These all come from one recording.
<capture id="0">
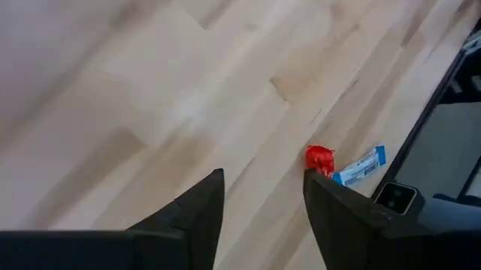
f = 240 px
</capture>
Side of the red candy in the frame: right.
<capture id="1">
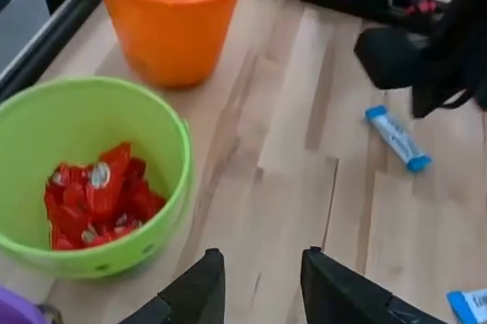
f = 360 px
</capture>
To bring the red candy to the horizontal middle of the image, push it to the right.
